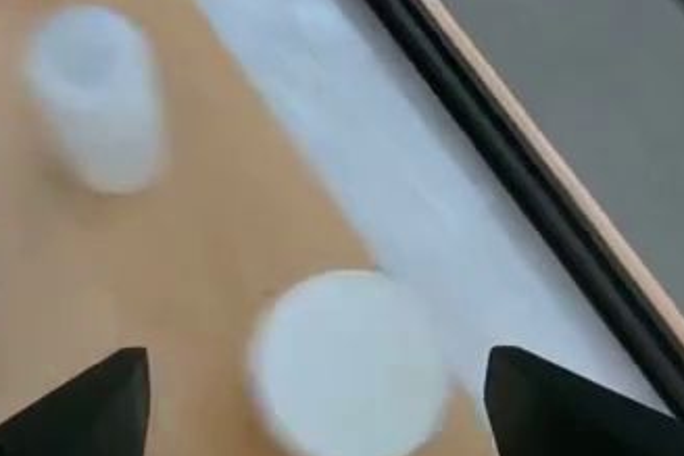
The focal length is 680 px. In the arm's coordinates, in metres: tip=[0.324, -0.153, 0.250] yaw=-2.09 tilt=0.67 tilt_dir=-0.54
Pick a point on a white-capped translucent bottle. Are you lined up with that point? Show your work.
White-capped translucent bottle: at (92, 76)
Going straight down, the gripper lands at: (315, 411)
Error right in the image ≈ -0.056 m
Error up in the image ≈ 0.083 m
Image right, in the arm's axes = (cos(yaw), sin(yaw)) = (cos(-2.09), sin(-2.09)) = (-0.496, -0.868)
Image up, in the arm's axes = (-sin(yaw), cos(yaw)) = (0.868, -0.496)
Move = error right × image right + error up × image up = -0.056 × (-0.496, -0.868) + 0.083 × (0.868, -0.496) = (0.100, 0.007) m
Goal = tip + move = (0.324, -0.153) + (0.100, 0.007) = (0.424, -0.146) m
Distance to move = √(0.100² + 0.007²) = 0.100 m
Lined up (within 0.02 m)? 0.100 ≥ 0.02, so no
